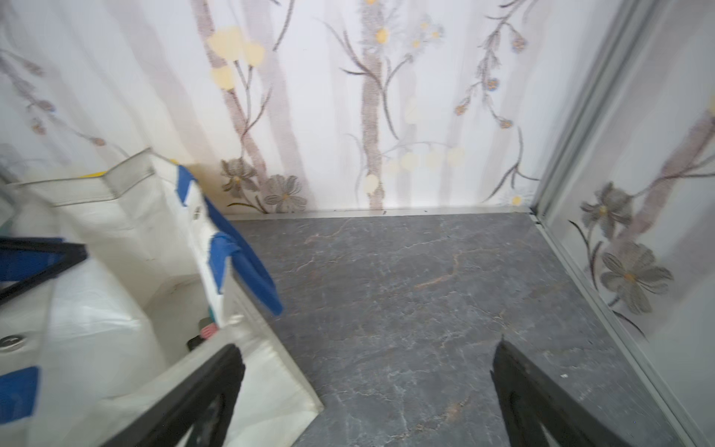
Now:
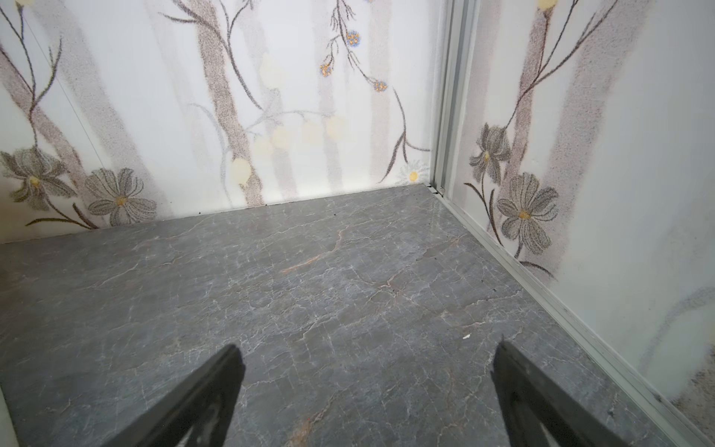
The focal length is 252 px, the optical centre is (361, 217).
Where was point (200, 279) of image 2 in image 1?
[359, 281]
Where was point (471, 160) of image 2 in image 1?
[583, 205]
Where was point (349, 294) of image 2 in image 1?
[471, 318]
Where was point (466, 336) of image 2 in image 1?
[563, 375]
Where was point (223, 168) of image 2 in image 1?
[358, 181]
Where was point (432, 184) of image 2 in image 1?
[534, 211]
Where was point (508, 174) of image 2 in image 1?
[623, 237]
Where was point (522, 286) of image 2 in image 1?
[615, 343]
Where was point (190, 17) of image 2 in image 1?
[361, 70]
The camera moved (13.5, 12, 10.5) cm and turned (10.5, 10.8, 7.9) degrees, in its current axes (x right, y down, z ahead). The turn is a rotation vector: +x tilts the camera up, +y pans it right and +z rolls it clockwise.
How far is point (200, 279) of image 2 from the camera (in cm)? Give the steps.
Same point in image 1: (359, 281)
Lens distortion: small
Without the rotation = (359, 281) rotated by (-10.5, -10.8, -7.9) degrees = (322, 338)
Shift in x = 322 - 200 = 122 px
Pixels from centre = 322 - 361 = -39 px
Depth = (focal length · move right - pixels from centre · move ahead) / shift = (252 · 13.5 - (-39) · 10.5) / 122 = (3402 - (-409.5)) / 122 = 3811.5 / 122 = 31.2 cm
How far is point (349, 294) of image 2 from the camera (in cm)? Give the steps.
Same point in image 1: (471, 318)
Lens distortion: small
Without the rotation = (471, 318) rotated by (-10.5, -10.8, -7.9) degrees = (441, 353)
Shift in x = 441 - 349 = 92 px
Pixels from centre = 441 - 361 = 80 px
Depth = (focal length · move right - pixels from centre · move ahead) / shift = (252 · 13.5 - 80 · 10.5) / 92 = (3402 - 840) / 92 = 2562 / 92 = 27.8 cm
